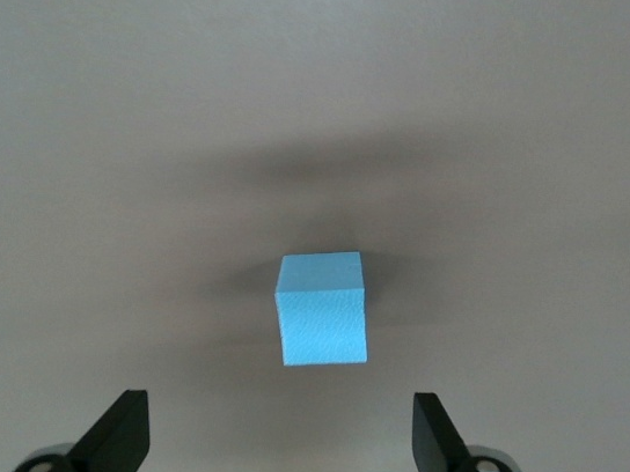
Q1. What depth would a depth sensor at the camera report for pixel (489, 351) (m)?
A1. 0.387m

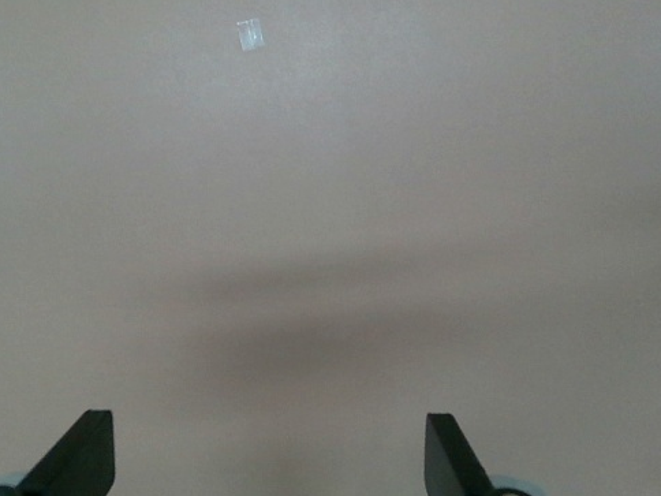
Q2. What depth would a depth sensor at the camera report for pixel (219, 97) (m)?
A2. 0.561m

